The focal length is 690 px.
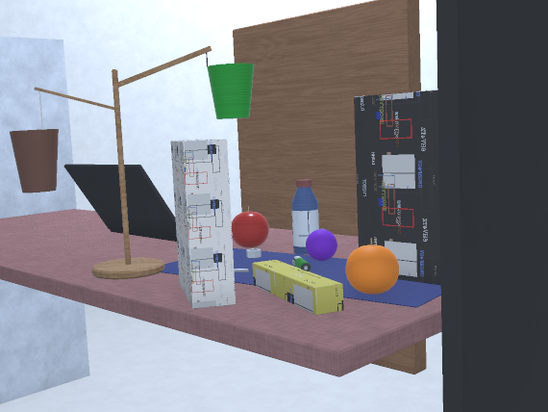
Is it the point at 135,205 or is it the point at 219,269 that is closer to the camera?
the point at 219,269

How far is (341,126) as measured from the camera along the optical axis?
2.418m

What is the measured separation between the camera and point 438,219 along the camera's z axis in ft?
3.343

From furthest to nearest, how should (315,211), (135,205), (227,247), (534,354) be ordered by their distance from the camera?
1. (135,205)
2. (315,211)
3. (227,247)
4. (534,354)

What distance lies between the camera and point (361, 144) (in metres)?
1.093

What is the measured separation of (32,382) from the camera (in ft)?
7.409

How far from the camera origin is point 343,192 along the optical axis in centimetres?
244.5

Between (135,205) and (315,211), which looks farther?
(135,205)

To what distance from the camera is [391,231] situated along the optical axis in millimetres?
1075

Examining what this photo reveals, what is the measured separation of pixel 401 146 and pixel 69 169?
0.907 metres

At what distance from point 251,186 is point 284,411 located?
3.263ft

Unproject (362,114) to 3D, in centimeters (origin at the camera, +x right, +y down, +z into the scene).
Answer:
(13.8, -14.3, 108.5)

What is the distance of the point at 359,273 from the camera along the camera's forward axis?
3.167 feet

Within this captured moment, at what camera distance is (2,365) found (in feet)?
7.152

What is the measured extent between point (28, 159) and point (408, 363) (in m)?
1.576

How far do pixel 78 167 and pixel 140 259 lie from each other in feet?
1.467

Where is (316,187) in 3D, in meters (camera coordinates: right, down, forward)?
(0.155, -0.068, 2.528)
